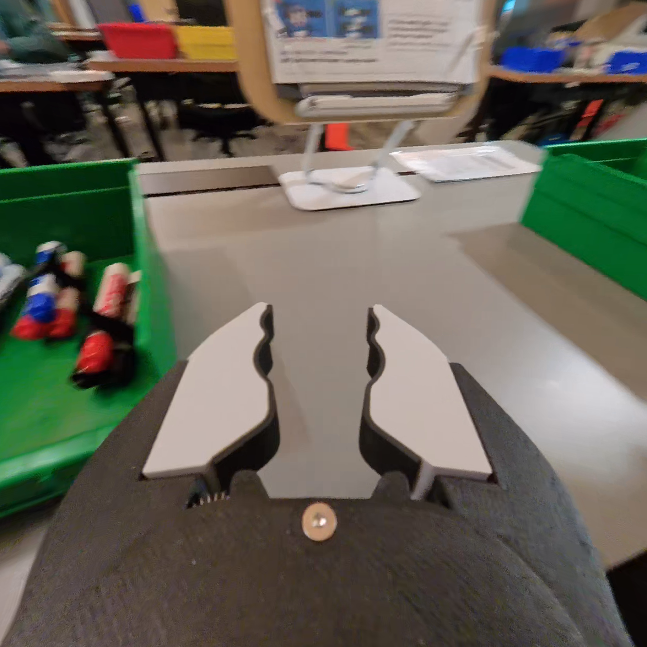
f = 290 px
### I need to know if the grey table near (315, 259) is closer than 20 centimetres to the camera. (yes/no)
No

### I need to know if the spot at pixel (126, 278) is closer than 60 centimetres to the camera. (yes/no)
Yes

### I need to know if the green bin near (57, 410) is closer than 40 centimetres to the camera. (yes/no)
Yes

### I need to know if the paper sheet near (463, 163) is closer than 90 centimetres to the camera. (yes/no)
Yes

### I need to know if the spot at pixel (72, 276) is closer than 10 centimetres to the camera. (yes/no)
No

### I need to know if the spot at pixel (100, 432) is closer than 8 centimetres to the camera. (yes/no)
No

